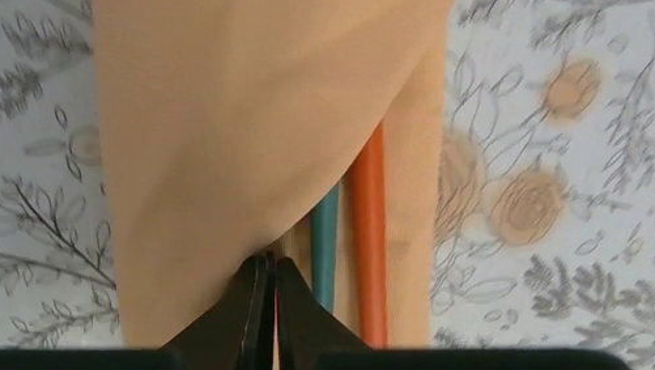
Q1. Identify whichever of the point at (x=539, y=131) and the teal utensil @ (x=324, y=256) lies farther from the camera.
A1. The point at (x=539, y=131).

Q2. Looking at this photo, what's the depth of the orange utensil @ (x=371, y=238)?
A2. Approximately 145 millimetres.

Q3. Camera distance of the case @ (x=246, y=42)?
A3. Approximately 117 millimetres.

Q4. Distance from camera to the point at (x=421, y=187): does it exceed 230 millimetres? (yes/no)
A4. No.

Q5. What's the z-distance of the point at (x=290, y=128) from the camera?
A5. Approximately 127 millimetres.

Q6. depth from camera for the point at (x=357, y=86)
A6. Approximately 131 millimetres.

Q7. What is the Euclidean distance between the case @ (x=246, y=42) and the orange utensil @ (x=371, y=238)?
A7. Approximately 59 millimetres.

